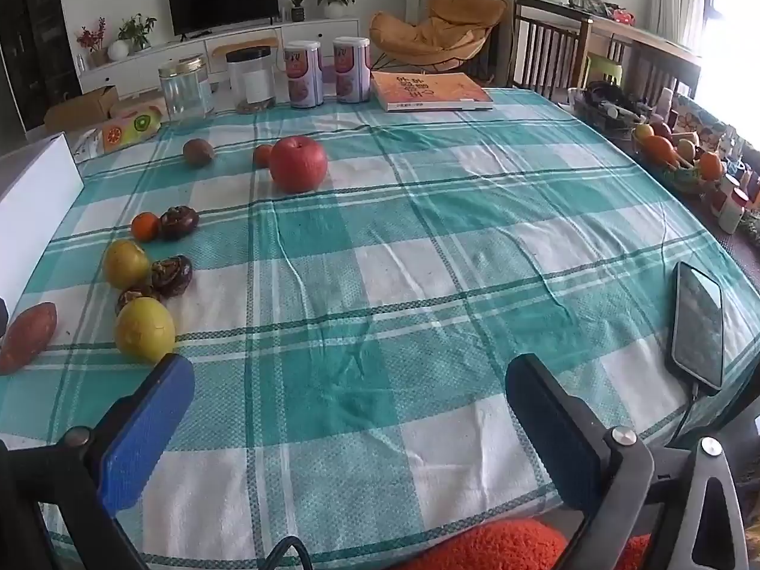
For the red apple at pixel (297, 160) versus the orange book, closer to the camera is the red apple.
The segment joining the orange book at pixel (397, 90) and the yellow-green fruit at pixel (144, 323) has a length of 56 centimeters.
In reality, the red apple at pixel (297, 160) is 7 centimeters wide.
